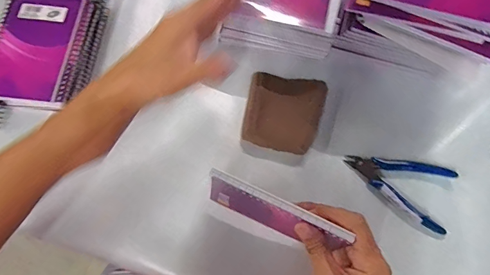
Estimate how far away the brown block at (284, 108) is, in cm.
42.3
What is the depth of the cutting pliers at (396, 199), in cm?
40.6
